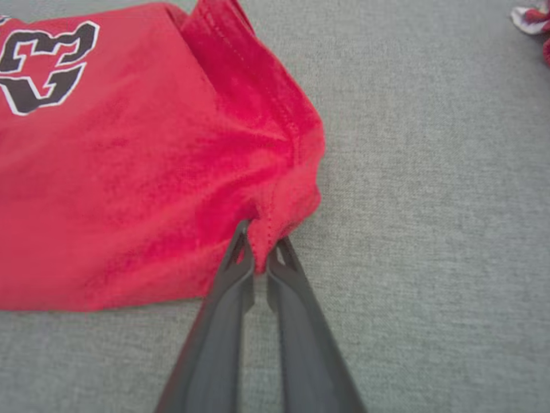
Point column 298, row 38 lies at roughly 19 cm from the camera.
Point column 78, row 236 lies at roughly 12 cm from the camera.
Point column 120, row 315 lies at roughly 11 cm from the camera.
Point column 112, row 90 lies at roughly 14 cm from the camera.
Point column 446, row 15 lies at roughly 20 cm from the camera.
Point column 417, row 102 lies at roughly 16 cm from the camera.
